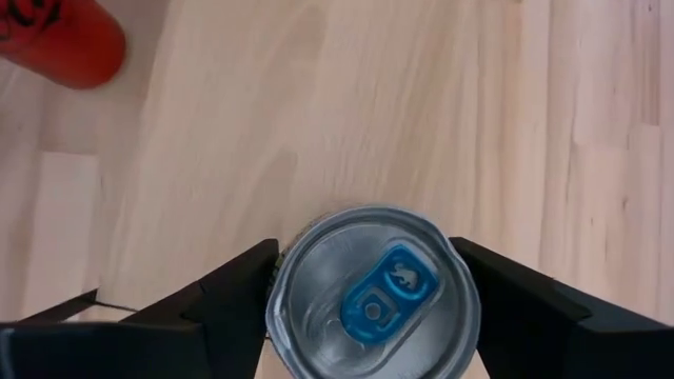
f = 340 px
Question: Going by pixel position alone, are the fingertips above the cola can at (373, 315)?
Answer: Yes.

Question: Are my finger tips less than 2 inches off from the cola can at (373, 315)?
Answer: Yes.

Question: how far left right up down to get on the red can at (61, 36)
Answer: 6.8 inches left and 2.8 inches up.

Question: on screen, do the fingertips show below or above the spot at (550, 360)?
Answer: Above.

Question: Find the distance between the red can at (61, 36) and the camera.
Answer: 7.9 inches.

